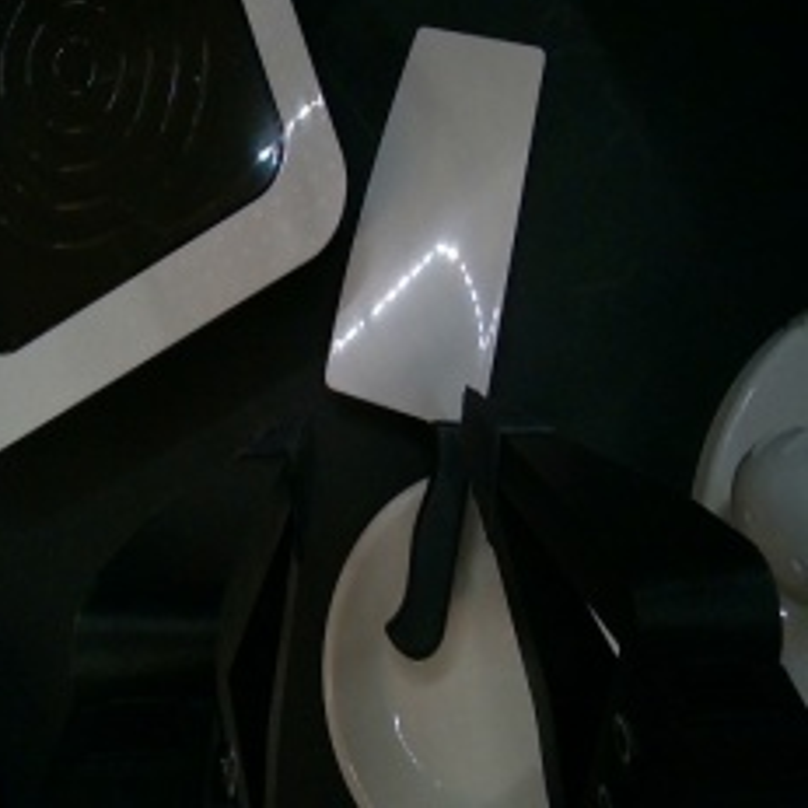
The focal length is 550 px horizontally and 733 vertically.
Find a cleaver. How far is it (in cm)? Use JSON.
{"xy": [417, 320], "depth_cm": 18.2}
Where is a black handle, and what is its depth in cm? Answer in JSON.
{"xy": [417, 627], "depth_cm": 16.8}
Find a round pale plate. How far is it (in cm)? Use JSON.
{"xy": [459, 729], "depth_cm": 17.0}
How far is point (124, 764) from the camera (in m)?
0.066
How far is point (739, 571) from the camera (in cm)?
7.3
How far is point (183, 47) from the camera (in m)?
0.173
